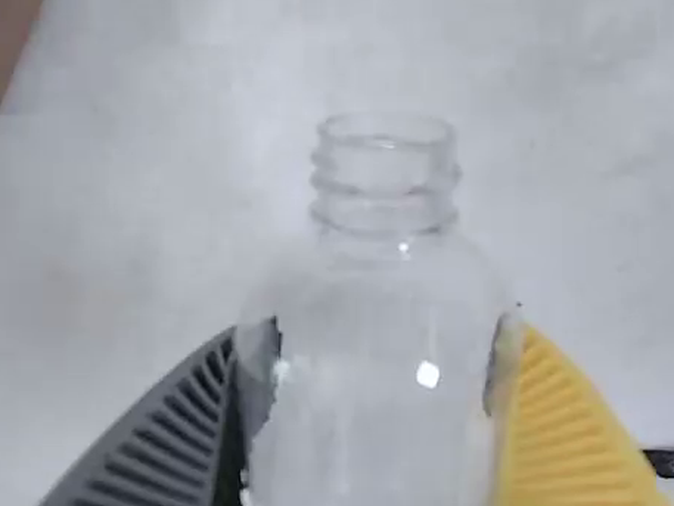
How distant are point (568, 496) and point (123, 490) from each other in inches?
2.25

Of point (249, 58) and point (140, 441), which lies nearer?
point (140, 441)

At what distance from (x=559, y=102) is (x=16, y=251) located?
0.14m

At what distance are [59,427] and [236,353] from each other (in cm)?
10.9

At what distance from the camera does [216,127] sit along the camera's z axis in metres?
0.16

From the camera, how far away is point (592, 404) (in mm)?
102

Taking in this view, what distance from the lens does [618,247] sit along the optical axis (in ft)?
0.58

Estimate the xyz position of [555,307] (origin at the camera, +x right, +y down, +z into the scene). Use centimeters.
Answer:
(6.1, 1.5, 18.4)

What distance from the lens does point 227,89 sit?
152 mm

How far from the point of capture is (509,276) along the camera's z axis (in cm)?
17.9

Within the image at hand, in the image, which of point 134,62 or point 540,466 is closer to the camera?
point 540,466

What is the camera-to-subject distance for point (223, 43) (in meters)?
0.15

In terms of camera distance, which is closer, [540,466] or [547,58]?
[540,466]

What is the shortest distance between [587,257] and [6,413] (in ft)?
0.55

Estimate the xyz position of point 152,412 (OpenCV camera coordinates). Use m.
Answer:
(-0.028, 0.024, 0.101)

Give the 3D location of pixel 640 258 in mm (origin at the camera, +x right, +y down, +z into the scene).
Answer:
(82, 2, 178)

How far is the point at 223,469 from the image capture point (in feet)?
0.31

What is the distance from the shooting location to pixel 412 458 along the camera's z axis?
3.75 inches

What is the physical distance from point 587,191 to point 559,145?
0.050 feet

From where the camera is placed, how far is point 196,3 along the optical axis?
14.3 centimetres

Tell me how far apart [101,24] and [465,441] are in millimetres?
114
